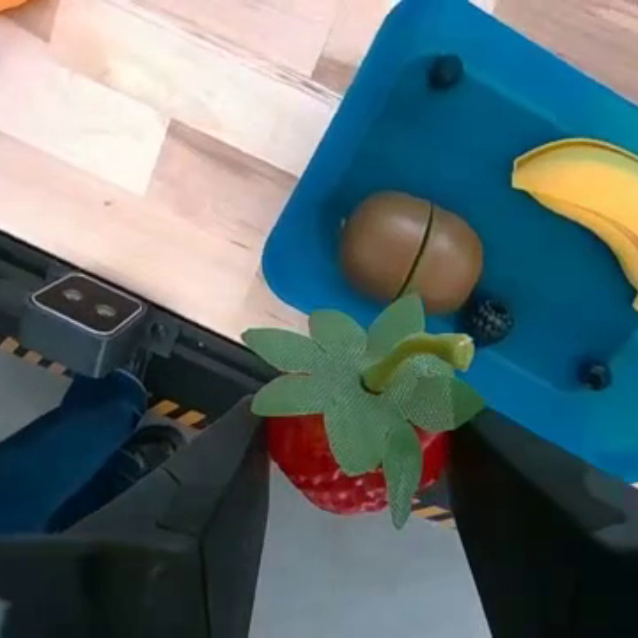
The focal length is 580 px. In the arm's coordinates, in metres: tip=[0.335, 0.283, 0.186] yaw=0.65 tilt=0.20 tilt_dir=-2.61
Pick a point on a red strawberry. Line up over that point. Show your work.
Red strawberry: pixel (346, 495)
Where the gripper would land: (365, 416)
Offset right in the image ≈ -0.001 m
Offset up in the image ≈ -0.004 m
Image right, in the arm's axes = (cos(yaw), sin(yaw)) = (cos(0.65), sin(0.65)) = (0.796, 0.605)
Image up, in the arm's axes = (-sin(yaw), cos(yaw)) = (-0.605, 0.796)
Move = offset right × image right + offset up × image up = -0.001 × (0.796, 0.605) + (-0.004) × (-0.605, 0.796) = (0.002, -0.004) m
Target = tip + move = (0.335, 0.283) + (0.002, -0.004) = (0.337, 0.279) m
Distance to move = √(0.002² + (-0.004)²) = 0.004 m
Already lined up (within 0.02 m)? 0.004 < 0.02, so yes
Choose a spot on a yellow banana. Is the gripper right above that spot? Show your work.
Yellow banana: pixel (583, 176)
Where the gripper would land: (365, 416)
Offset right in the image ≈ 0.072 m
Offset up in the image ≈ 0.031 m
Image right, in the arm's axes = (cos(yaw), sin(yaw)) = (cos(0.65), sin(0.65)) = (0.796, 0.605)
Image up, in the arm's axes = (-sin(yaw), cos(yaw)) = (-0.605, 0.796)
Move = offset right × image right + offset up × image up = 0.072 × (0.796, 0.605) + 0.031 × (-0.605, 0.796) = (0.039, 0.068) m
Target = tip + move = (0.335, 0.283) + (0.039, 0.068) = (0.374, 0.351) m
Distance to move = √(0.039² + 0.068²) = 0.078 m
Lined up (within 0.02 m)? 0.078 ≥ 0.02, so no
